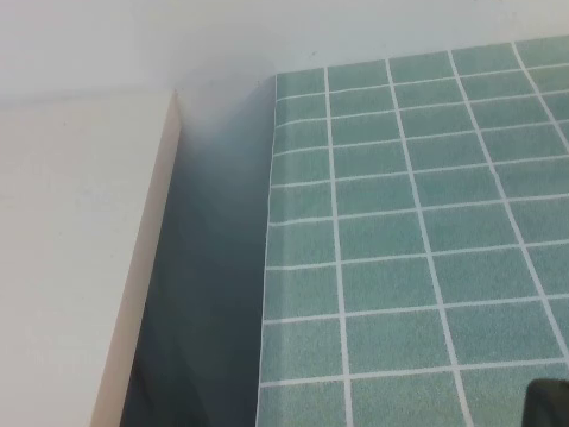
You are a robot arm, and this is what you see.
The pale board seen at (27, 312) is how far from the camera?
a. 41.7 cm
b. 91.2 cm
a
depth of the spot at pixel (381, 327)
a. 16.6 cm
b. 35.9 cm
b
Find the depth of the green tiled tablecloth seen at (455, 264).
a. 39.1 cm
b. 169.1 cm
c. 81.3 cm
a
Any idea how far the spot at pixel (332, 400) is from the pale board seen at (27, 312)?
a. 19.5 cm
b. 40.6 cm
a
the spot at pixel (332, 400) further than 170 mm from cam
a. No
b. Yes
b
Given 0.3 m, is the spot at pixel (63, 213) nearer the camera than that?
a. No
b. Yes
a
